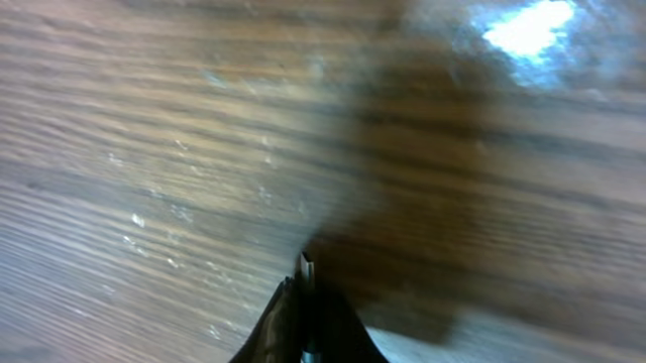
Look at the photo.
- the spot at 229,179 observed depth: 10 centimeters
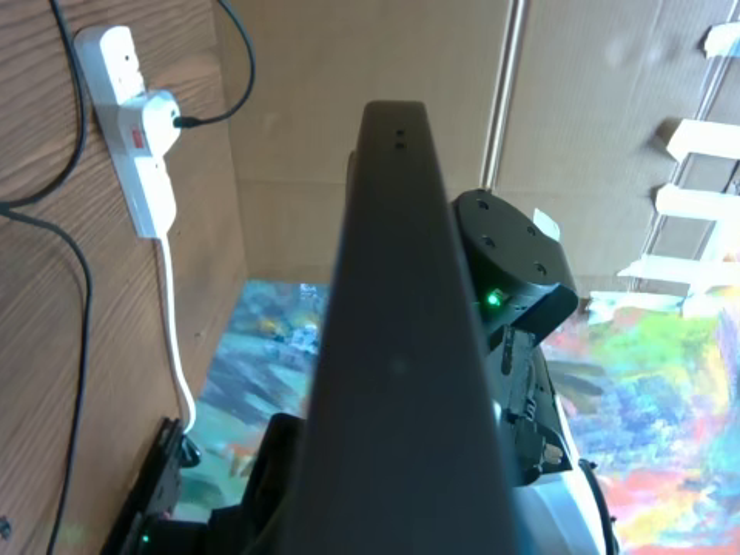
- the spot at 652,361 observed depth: 108 centimeters
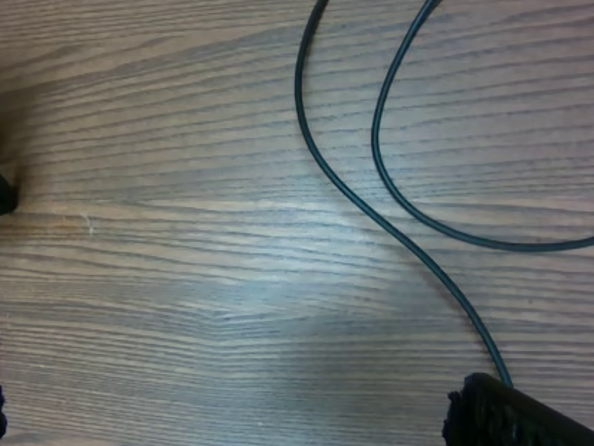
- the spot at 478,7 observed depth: 31 centimeters
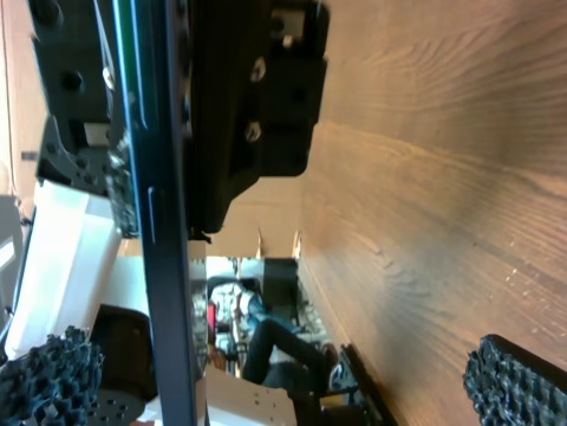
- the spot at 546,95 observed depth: 29 centimeters
